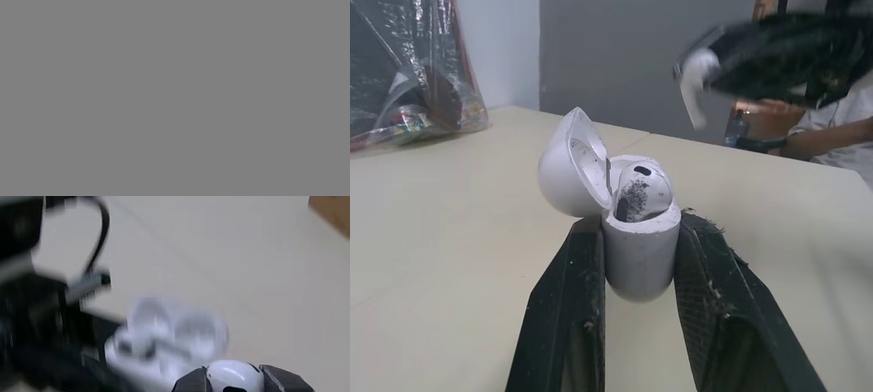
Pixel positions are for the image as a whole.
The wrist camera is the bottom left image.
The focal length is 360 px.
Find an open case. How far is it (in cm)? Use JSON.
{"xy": [163, 346], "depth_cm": 16.6}
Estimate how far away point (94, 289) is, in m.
0.232
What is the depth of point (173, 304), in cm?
17.0
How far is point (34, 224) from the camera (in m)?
0.191
